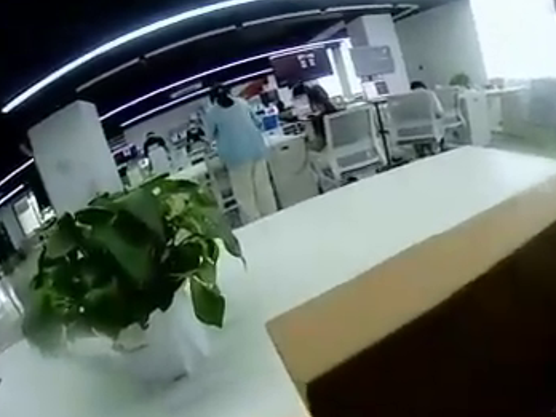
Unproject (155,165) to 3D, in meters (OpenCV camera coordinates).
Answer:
(-1.967, -0.738, 5.157)

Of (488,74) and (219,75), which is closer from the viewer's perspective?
(488,74)

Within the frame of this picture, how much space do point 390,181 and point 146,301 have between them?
2.738ft

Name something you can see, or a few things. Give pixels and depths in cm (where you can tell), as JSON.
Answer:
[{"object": "lid", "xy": [475, 305]}, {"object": "potted plant", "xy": [123, 266], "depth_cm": 33.9}]

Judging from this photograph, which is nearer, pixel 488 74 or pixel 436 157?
pixel 436 157

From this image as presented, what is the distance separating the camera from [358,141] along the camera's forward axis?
8.850ft

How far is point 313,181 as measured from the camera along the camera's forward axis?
3.193 meters

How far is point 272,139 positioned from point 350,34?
12.498 ft

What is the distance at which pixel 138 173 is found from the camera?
520.6 cm

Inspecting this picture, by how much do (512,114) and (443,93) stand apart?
1.283 m

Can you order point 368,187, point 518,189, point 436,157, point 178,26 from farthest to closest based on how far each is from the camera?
point 178,26 → point 436,157 → point 368,187 → point 518,189

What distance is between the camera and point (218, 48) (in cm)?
539.9

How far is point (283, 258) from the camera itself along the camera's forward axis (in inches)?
29.29

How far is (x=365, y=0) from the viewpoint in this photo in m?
4.595

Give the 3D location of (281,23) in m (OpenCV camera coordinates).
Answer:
(-0.049, -3.138, 5.070)

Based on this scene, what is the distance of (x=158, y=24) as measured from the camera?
331.4 cm

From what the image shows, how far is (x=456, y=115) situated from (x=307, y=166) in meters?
1.884

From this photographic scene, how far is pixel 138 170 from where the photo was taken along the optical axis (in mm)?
5216
